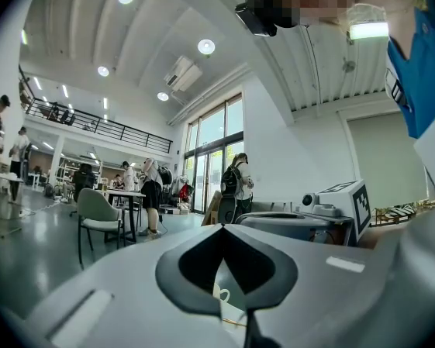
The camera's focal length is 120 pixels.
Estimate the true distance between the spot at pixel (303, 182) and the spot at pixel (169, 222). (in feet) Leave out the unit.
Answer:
10.7
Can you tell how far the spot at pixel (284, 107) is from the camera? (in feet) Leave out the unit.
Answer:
5.7
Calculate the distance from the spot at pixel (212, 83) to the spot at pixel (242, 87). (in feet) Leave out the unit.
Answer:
5.9
